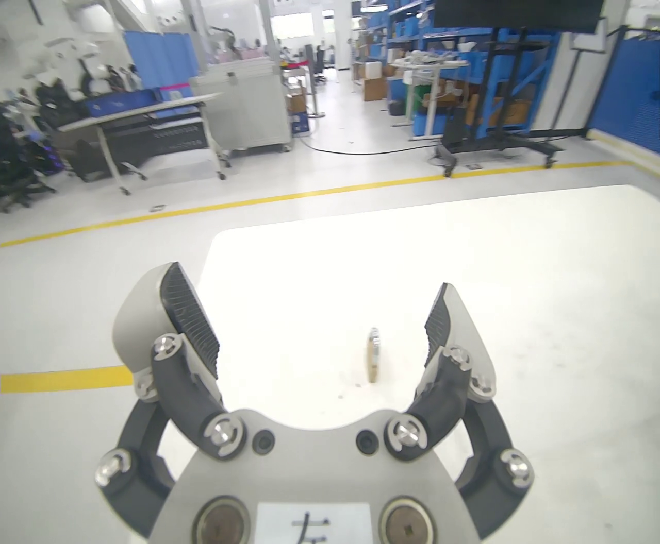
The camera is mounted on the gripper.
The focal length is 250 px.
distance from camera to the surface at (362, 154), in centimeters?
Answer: The surface at (362, 154) sits 260.0 cm from the camera.
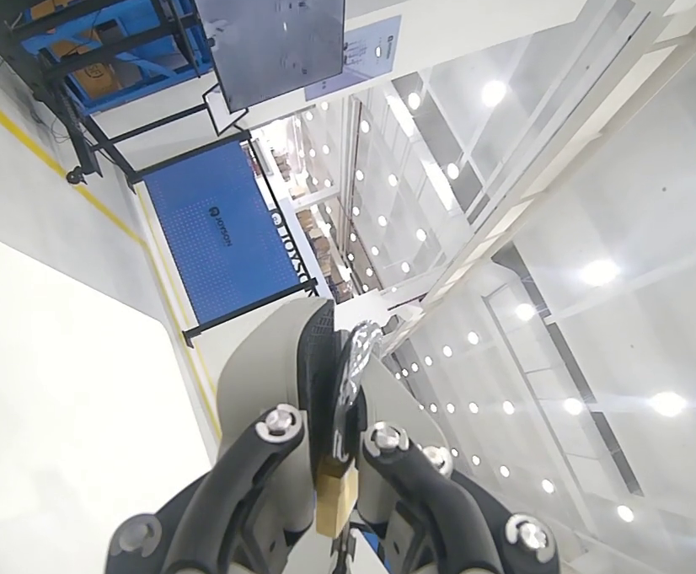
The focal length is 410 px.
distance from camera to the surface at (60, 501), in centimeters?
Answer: The surface at (60, 501) sits 28.3 cm from the camera.
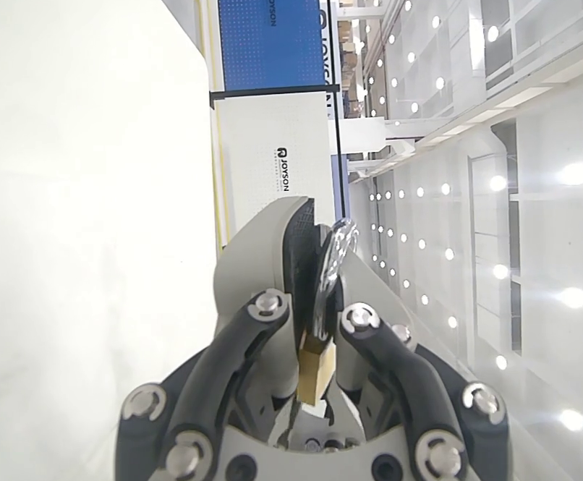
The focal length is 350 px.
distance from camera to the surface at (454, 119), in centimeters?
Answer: The surface at (454, 119) sits 760.2 cm from the camera.
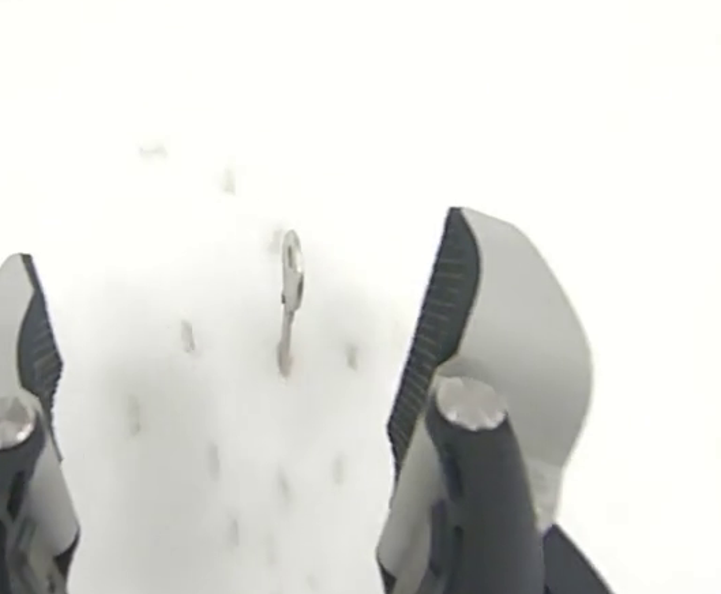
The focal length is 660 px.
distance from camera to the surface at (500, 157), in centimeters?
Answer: The surface at (500, 157) sits 18.7 cm from the camera.
